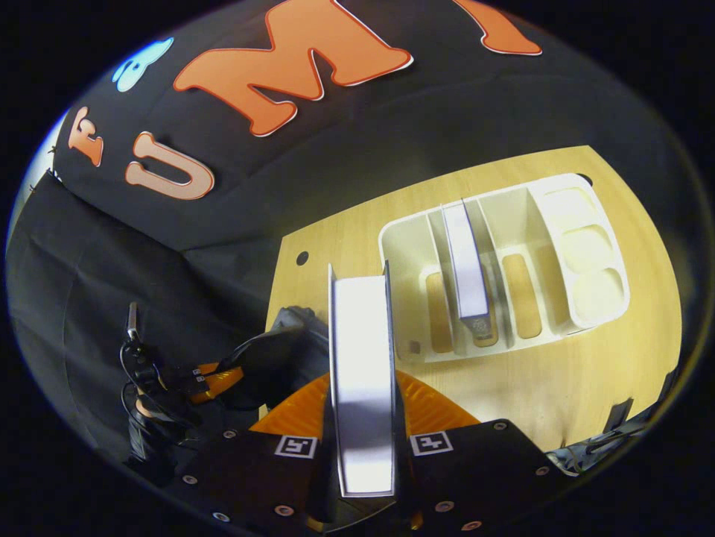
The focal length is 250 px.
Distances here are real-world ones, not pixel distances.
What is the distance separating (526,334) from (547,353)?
6.5 centimetres

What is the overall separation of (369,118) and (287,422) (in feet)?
1.781

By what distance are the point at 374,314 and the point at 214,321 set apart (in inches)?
45.47

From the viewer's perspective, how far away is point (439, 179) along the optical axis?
613 millimetres

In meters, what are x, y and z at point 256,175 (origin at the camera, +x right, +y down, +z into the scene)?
(-0.268, -0.283, 0.559)

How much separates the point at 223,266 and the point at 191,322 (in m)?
0.346

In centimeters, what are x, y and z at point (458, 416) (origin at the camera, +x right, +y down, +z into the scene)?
(4.4, 7.2, 7.8)

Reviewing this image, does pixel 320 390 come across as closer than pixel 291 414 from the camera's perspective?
No

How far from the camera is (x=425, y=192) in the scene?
2.039ft

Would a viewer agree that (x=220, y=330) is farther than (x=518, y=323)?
Yes

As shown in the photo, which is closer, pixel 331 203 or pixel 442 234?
pixel 442 234

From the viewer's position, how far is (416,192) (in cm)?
64.1

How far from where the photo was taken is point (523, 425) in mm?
263

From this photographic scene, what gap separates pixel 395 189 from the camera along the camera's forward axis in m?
0.672

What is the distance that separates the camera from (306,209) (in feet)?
2.459

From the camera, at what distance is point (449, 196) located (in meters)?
0.574

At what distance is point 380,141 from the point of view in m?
0.477
